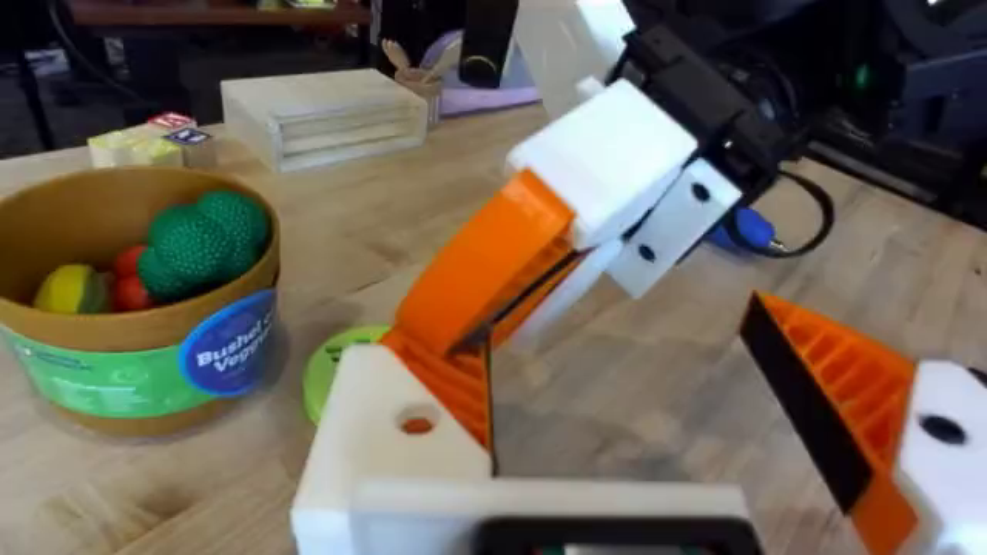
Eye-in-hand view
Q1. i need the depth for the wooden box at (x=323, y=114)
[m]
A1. 0.572 metres

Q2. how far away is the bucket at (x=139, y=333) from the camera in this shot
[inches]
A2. 9.7 inches

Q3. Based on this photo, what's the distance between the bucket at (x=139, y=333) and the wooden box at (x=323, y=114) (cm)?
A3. 37.9 centimetres

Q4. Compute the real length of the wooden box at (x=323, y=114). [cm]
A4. 20.9 centimetres

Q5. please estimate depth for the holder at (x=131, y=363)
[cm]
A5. 25.6 centimetres

